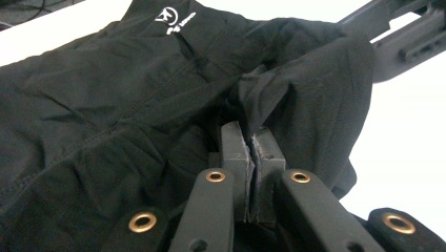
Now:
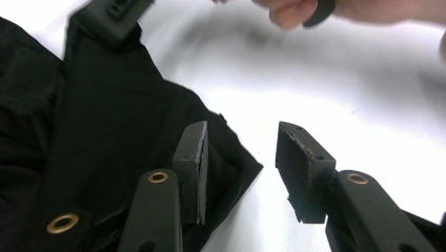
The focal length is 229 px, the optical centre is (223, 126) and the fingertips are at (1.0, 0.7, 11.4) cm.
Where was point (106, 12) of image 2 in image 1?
[399, 54]
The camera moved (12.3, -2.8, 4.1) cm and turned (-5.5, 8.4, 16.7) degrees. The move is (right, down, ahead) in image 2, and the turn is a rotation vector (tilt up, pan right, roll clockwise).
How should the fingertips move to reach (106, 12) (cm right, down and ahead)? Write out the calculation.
Same point in image 1: (399, 54)
Lens distortion: small
Without the rotation = (399, 54) rotated by (5.5, -8.4, -16.7) degrees = (328, -5)
Parallax in x = 328 − 106 = 222 px
Pixels from centre = 328 − 223 = 105 px
Depth = (focal length × move right − pixels from centre × move ahead) ÷ parallax = (229 × 12.3 − 105 × 4.1) ÷ 222 = (2816.7 − 430.5) ÷ 222 = 2386.2 ÷ 222 = 10.7 cm
Right of the camera = (x − centre x) × depth ÷ focal length = (106 − 223) × 10.7 ÷ 229 = -5.5 cm
Down from the camera = (y − centre y) × depth ÷ focal length = (12 − 126) × 10.7 ÷ 229 = -5.3 cm
From the fingertips = (right, down, depth) − fingertips = (-5.5, -5.3, 10.7) − (1.0, 0.7, 11.4) = (-6.5, -6.0, -0.7) cm
Between the fingers? no
